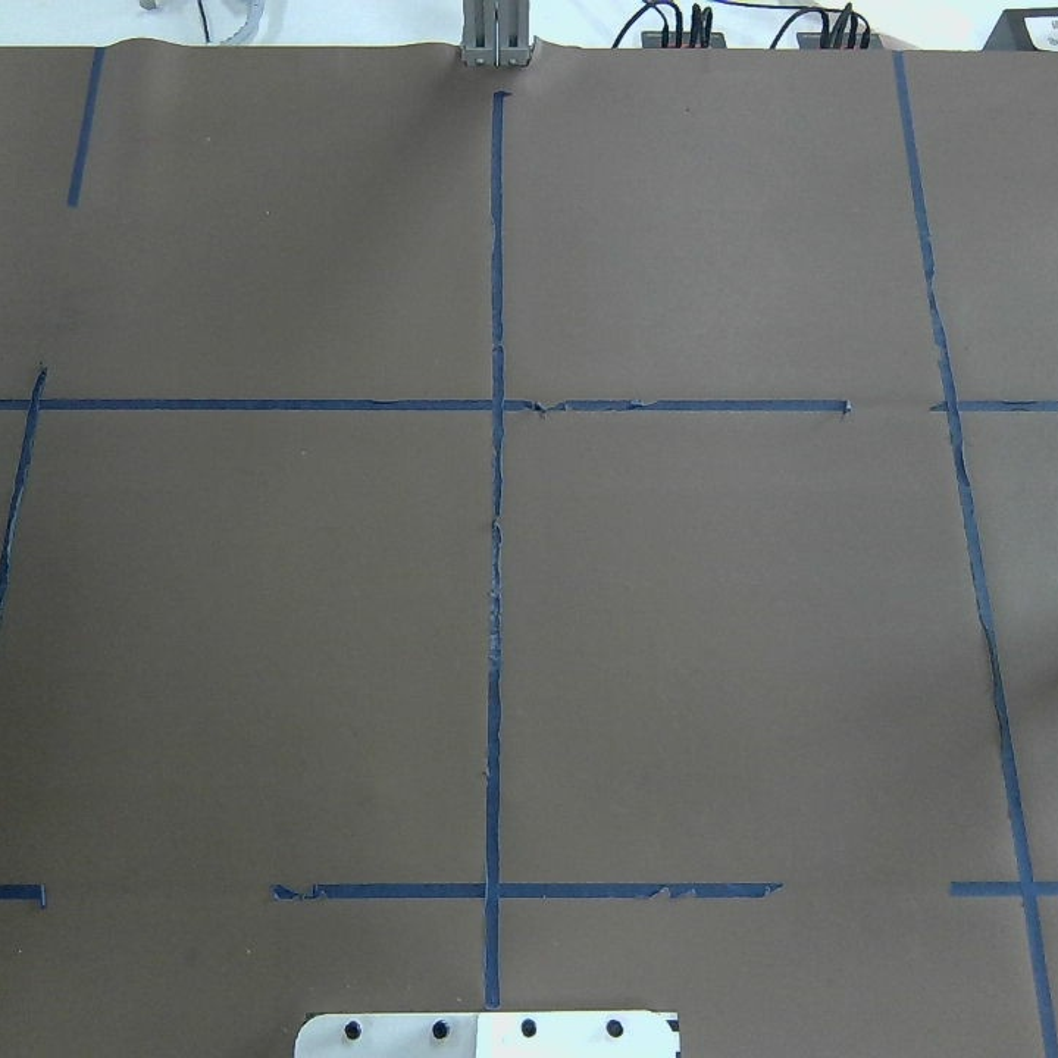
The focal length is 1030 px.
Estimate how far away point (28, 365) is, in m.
0.903
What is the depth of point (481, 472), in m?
0.871
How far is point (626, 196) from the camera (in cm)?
97.8
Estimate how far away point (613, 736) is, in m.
0.796
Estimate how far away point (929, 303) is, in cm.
93.6
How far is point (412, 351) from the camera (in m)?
0.915
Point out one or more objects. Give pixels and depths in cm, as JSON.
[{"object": "aluminium frame post", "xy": [494, 33], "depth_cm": 99.2}]
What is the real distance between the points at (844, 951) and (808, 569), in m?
0.292
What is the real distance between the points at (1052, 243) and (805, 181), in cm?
23.6
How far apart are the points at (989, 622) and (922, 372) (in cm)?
23.0
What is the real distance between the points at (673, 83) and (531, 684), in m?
0.623
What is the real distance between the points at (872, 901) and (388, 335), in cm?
61.0
